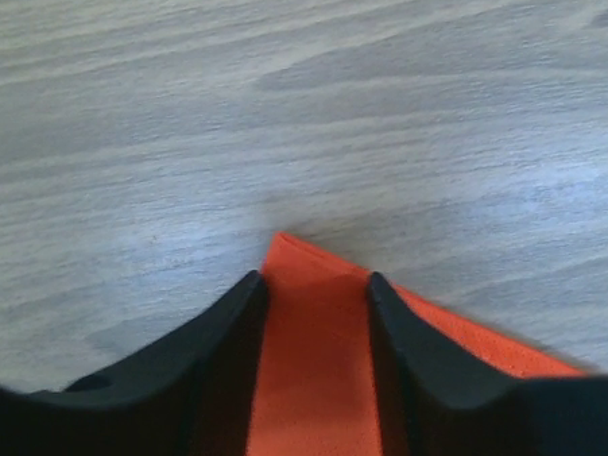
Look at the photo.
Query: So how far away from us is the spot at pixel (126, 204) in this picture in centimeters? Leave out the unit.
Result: 15.9
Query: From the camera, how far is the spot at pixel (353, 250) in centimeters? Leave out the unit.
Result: 15.4
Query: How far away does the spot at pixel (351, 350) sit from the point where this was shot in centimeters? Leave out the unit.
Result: 15.3
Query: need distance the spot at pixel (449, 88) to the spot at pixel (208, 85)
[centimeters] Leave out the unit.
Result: 7.0
